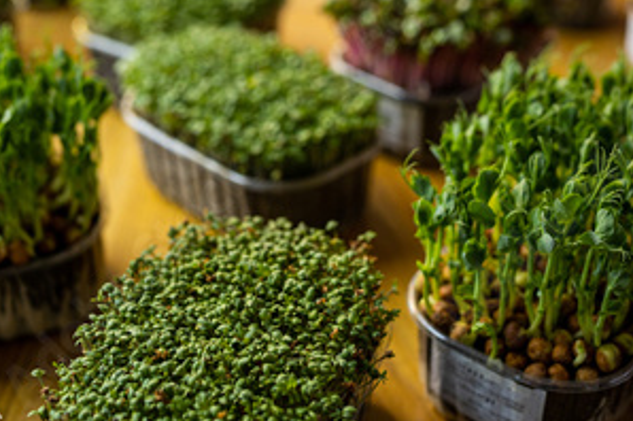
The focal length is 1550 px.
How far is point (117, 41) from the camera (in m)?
1.042
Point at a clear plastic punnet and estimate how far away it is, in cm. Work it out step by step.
Position in the image: (249, 192)
Endpoints: (145, 162), (364, 203)
Size in the image = √((364 - 145)² + (203 - 162)²) = 223 px
True size ≈ 12.8 cm
Depth = focal length × true size / size in the image = 1550 × 12.8 / 223 = 89.0 cm
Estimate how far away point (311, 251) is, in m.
0.751
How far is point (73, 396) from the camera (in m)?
0.681
